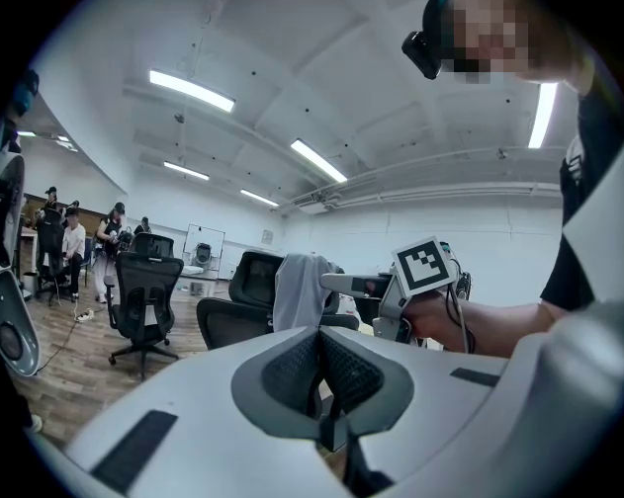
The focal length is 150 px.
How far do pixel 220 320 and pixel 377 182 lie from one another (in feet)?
12.731

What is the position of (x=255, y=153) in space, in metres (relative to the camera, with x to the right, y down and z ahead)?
(-1.415, -2.395, 3.257)

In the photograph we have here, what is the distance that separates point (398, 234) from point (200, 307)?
355.8cm

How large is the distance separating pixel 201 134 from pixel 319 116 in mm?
2738

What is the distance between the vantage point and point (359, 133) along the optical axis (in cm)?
245.9

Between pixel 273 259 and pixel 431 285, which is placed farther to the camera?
pixel 273 259

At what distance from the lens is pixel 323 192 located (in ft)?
12.883

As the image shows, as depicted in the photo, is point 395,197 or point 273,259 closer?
point 273,259

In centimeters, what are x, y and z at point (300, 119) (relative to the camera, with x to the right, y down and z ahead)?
(-23.4, -246.8, 230.7)

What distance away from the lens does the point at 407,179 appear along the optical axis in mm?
2765

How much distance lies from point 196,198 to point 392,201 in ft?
18.088

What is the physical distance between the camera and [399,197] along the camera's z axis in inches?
106.82

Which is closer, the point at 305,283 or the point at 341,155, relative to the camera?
the point at 305,283

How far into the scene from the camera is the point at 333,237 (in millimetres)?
4284

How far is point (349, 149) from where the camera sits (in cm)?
286.7

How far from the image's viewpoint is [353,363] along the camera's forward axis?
0.225 ft

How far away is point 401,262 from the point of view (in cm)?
17.7

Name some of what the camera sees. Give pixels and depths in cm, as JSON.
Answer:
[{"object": "garment", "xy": [298, 290], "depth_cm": 28.2}]
